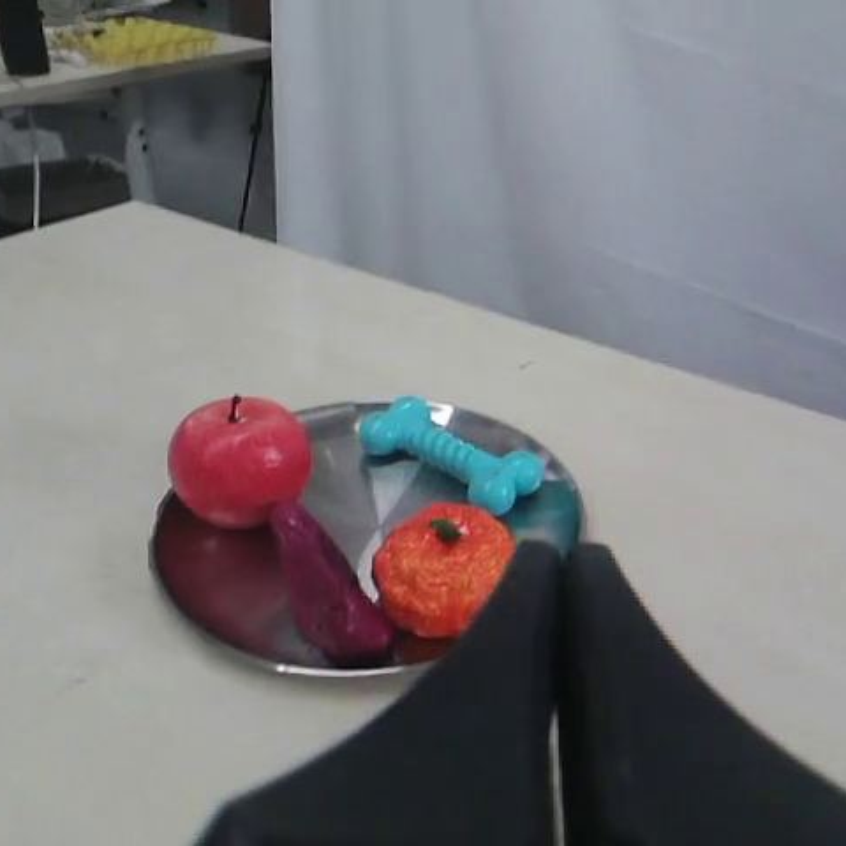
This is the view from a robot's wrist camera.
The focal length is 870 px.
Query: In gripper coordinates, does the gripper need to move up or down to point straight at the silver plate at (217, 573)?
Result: down
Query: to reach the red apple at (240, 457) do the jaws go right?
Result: no
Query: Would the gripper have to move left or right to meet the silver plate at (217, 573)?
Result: left
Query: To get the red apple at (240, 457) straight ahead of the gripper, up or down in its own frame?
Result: down
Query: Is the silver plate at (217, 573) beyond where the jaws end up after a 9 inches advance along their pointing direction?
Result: yes
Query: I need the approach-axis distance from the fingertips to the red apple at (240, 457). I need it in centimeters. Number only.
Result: 36.4
